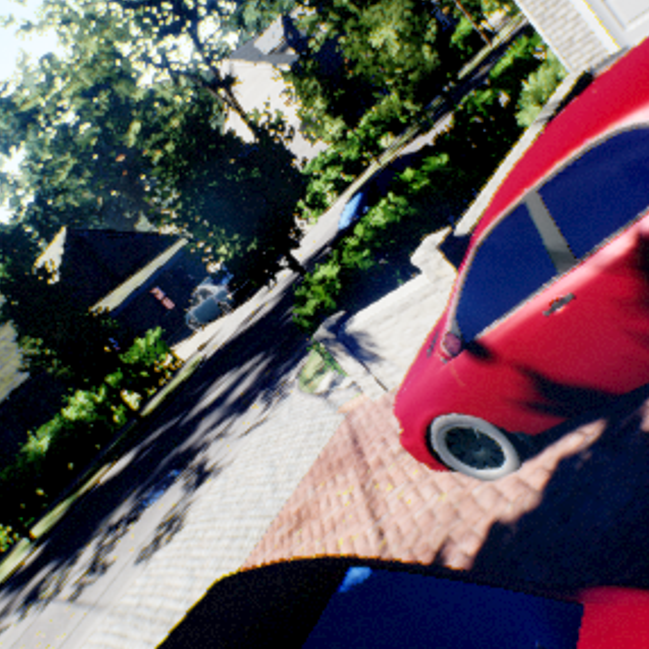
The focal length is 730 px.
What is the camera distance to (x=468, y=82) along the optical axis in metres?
35.9

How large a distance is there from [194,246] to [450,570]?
1290cm

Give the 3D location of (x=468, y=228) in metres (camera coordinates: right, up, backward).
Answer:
(1.72, 1.19, -8.78)

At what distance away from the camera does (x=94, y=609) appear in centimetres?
1263

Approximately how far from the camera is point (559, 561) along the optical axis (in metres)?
4.34

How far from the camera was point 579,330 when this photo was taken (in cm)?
446

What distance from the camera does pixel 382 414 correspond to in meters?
9.98

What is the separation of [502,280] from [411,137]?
30.3 metres

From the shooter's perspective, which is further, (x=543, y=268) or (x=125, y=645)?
(x=125, y=645)

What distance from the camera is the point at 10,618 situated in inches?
633

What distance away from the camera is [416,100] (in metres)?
19.6

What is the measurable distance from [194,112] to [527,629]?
13.3m

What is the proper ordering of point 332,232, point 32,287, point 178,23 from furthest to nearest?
1. point 178,23
2. point 332,232
3. point 32,287

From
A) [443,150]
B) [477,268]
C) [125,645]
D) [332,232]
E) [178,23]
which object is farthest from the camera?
[178,23]

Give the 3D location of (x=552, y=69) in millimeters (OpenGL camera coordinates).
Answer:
(3722, 4229, -11875)

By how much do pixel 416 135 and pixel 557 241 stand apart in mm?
30818

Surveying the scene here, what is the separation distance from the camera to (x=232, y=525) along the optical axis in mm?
11173

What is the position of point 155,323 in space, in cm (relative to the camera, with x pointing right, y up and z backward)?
(-910, 17, -3845)

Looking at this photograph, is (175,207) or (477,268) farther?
(175,207)

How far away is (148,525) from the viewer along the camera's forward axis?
1429 cm

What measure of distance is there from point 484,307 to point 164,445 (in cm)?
1530

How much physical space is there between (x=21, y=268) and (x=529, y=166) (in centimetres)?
2000

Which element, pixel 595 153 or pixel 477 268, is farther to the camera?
pixel 477 268
